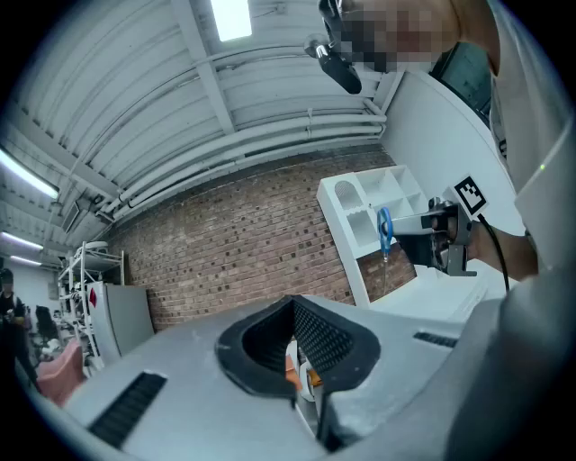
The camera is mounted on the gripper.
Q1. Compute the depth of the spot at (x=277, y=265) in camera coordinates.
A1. About 116.8 cm.

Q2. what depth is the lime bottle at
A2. No lime bottle in view, so I can't say.

